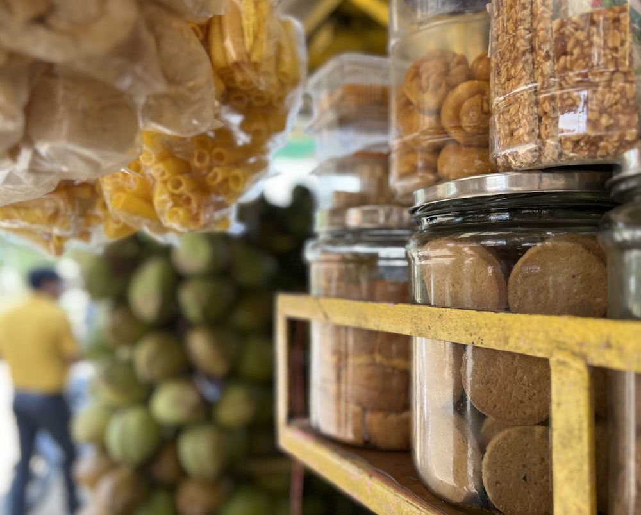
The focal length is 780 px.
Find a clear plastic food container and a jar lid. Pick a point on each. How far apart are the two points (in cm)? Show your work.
Clear plastic food container: at (513, 277), depth ≈ 50.8 cm
Jar lid: at (513, 186), depth ≈ 49.7 cm
Offset in the image plane ≈ 5.8 cm
Depth offset = 50.8 − 49.7 = 1.1 cm
Total distance = √(offset in the image plane² + depth offset²) = √(5.8² + 1.1²) = 5.9 cm
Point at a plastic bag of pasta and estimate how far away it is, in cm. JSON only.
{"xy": [268, 83], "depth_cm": 59.3}
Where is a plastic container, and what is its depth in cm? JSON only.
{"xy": [359, 354], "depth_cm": 67.6}
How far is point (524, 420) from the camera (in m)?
0.50
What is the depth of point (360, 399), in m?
0.67
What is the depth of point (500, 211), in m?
0.53
